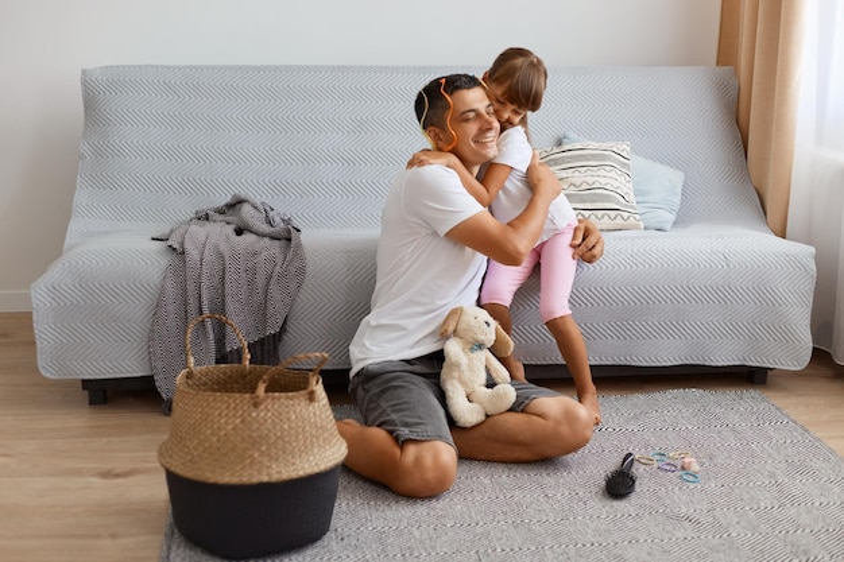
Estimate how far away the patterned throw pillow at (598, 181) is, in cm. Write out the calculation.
Edges: (540, 159), (631, 159)
Physical size ~ 26.4 cm
Size in the image = 631 - 540 = 91 px
Focal length ~ 1060 px
Distance = focal length * physical size / size in the image = 1060 * 26.4 / 91 = 307.5 cm
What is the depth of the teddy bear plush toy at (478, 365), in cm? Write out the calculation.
Edges: (466, 306), (473, 427)
Physical size ~ 25.9 cm
Size in the image = sqrt((473 - 466)**2 + (427 - 306)**2) = 121 px
Distance = focal length * physical size / size in the image = 1060 * 25.9 / 121 = 226.9 cm
